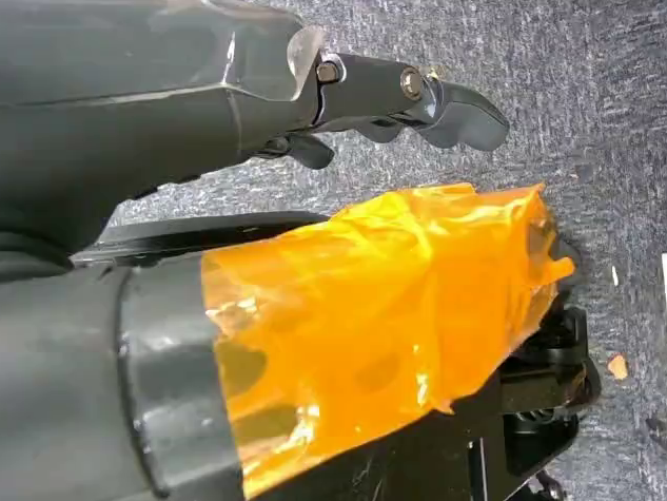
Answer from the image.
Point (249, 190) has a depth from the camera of 79 cm.
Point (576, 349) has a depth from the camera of 20 cm.
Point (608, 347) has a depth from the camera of 50 cm.
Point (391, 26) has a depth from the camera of 62 cm.
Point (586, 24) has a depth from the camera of 49 cm.
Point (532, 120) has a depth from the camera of 53 cm.
